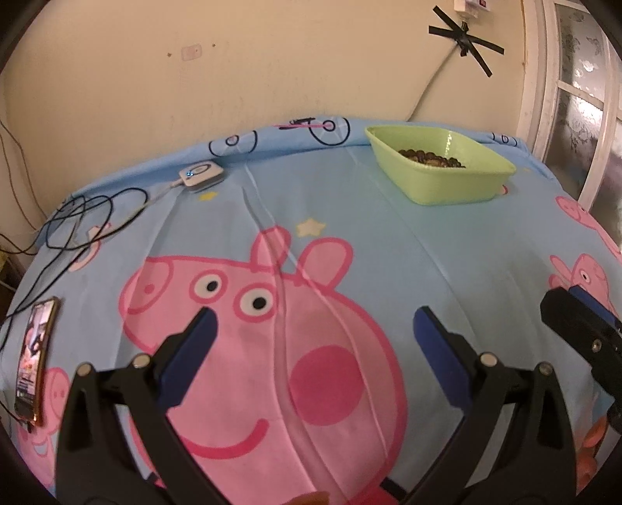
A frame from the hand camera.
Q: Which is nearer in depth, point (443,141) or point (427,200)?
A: point (427,200)
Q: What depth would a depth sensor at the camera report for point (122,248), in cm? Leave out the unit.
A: 22
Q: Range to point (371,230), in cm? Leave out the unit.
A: 21
